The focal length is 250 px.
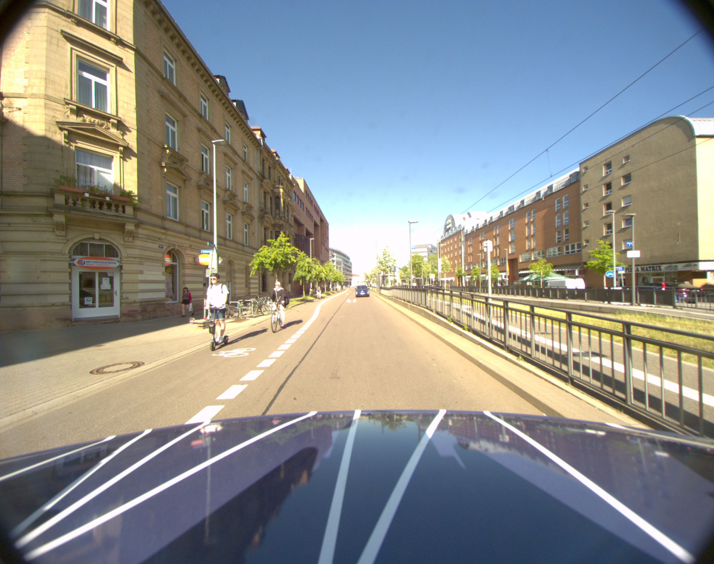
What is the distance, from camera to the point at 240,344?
7.80 m

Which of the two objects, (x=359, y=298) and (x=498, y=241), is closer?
(x=359, y=298)

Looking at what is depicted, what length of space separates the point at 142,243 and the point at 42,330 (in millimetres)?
4725

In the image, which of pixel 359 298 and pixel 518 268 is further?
pixel 518 268

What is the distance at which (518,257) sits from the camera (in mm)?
56854

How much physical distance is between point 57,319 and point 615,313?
23.5 m

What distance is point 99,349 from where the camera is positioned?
24.0 feet

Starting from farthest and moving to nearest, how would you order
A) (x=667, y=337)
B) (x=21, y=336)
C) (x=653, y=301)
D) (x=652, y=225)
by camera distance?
1. (x=652, y=225)
2. (x=653, y=301)
3. (x=21, y=336)
4. (x=667, y=337)

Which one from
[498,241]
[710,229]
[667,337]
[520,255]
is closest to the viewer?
[667,337]

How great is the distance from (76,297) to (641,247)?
49815 millimetres

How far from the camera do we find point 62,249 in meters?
9.96

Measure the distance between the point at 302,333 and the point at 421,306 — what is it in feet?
17.5

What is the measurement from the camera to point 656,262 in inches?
1119

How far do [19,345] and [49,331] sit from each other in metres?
2.08

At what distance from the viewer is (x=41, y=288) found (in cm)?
967

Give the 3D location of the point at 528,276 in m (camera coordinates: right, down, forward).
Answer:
(30.03, -1.40, 44.23)

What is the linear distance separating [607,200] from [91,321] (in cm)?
5241

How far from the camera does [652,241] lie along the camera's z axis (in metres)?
28.8

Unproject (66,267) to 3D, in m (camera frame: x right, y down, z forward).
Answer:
(-11.69, -0.68, 10.06)

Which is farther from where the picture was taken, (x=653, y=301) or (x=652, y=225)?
(x=652, y=225)

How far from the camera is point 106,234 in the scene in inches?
427

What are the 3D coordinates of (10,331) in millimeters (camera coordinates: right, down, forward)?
(-13064, 1768, 9400)

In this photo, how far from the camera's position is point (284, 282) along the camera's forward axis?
3301cm
